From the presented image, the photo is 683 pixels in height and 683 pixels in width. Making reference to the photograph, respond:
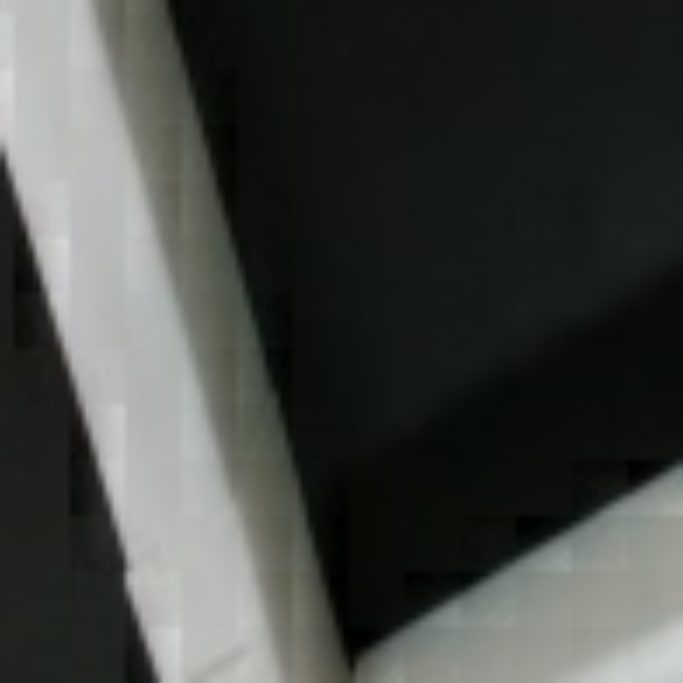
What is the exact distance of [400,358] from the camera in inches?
8.17

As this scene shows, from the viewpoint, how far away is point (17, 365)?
221mm

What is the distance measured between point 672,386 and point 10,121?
118 mm

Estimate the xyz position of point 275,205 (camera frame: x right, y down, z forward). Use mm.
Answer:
(-12, -14, 206)

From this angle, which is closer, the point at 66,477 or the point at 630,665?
the point at 630,665

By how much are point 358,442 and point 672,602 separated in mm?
62

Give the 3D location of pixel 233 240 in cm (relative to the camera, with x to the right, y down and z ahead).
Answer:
(-2.0, -1.1, 20.8)

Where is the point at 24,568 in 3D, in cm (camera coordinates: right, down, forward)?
(-6.4, 2.5, 22.9)

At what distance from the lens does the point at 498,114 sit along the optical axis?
195 mm

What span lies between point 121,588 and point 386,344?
0.06m

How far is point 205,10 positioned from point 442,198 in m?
0.05

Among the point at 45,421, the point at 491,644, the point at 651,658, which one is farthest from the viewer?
the point at 45,421

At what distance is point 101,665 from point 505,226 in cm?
9.8

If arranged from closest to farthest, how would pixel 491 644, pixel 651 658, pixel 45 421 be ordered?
1. pixel 651 658
2. pixel 491 644
3. pixel 45 421

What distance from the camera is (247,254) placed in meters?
0.21

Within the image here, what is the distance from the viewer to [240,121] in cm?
20.4

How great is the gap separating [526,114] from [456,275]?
2.1 centimetres

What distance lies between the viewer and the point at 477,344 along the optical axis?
20.5cm

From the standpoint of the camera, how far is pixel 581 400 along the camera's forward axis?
203mm

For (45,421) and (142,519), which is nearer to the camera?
(142,519)

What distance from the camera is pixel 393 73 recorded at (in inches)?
7.76

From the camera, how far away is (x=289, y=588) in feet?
0.66
